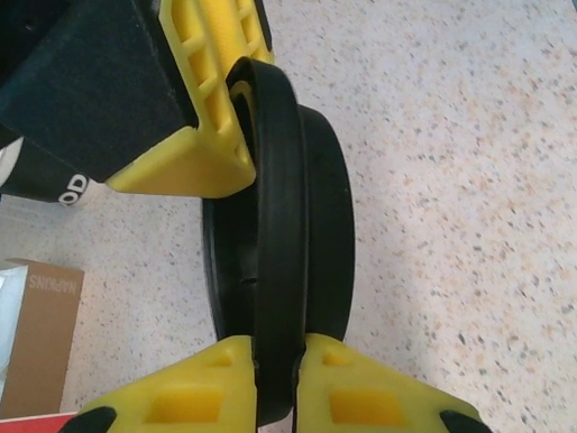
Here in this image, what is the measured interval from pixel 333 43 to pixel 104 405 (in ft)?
1.057

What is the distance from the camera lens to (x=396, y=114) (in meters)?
0.288

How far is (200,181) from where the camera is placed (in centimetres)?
11.5

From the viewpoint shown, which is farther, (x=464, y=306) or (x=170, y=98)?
(x=464, y=306)

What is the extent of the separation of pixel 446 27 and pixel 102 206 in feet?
1.211

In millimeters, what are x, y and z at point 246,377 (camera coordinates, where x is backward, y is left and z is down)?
(-73, 7, 27)

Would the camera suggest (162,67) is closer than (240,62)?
Yes

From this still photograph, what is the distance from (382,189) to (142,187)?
0.641 ft

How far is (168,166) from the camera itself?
0.339ft

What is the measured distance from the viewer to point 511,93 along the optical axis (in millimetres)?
249

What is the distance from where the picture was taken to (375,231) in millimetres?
276

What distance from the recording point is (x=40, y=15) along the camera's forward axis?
9.5 cm

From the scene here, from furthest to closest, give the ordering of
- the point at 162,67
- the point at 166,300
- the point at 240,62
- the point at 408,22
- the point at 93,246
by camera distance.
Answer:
the point at 93,246, the point at 166,300, the point at 408,22, the point at 240,62, the point at 162,67

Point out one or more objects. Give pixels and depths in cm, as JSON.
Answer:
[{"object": "black lid", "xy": [287, 214], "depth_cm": 8.2}, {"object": "table", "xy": [473, 158], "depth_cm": 25.2}]

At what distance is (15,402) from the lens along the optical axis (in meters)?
0.379

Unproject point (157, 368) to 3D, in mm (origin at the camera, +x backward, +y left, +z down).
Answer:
(-353, 106, 123)

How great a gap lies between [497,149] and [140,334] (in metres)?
0.309

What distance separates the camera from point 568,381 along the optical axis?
0.667 feet
